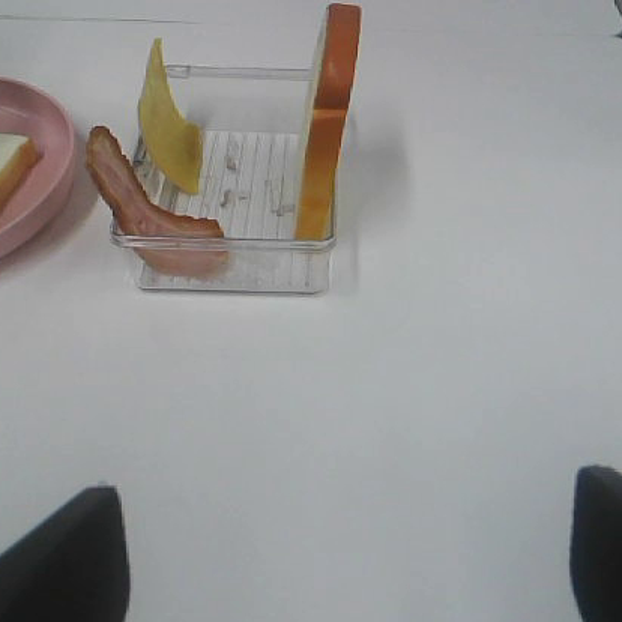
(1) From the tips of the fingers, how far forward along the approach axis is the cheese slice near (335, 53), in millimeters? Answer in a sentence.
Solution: Along the gripper's pointing direction, the cheese slice near (335, 53) lies ahead of the fingertips by 347 mm.
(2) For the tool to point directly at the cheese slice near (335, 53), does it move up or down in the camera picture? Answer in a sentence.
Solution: In the camera picture, the jaws need to travel toward the cheese slice near (335, 53) by going up.
